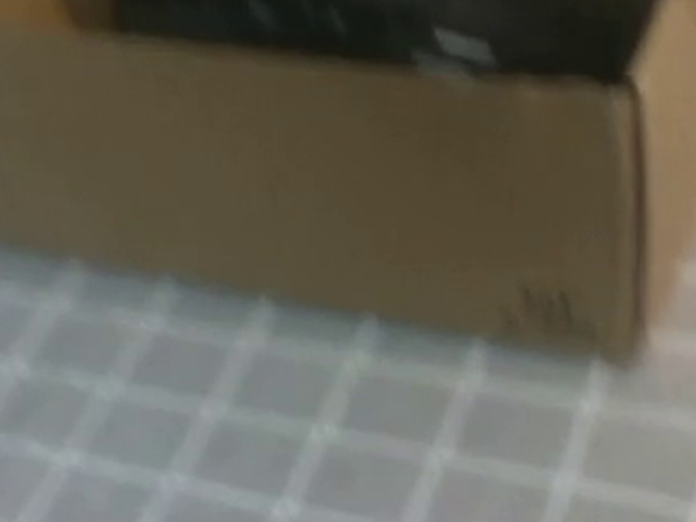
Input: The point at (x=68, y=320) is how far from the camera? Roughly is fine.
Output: About 0.63 meters.
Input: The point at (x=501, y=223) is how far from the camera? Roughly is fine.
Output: About 0.54 meters.
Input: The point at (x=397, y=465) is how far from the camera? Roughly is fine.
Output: About 0.55 meters.
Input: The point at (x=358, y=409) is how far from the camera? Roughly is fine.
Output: About 0.57 meters.
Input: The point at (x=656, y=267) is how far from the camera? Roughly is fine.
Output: About 0.55 meters.
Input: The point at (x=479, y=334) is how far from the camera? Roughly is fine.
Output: About 0.59 meters.
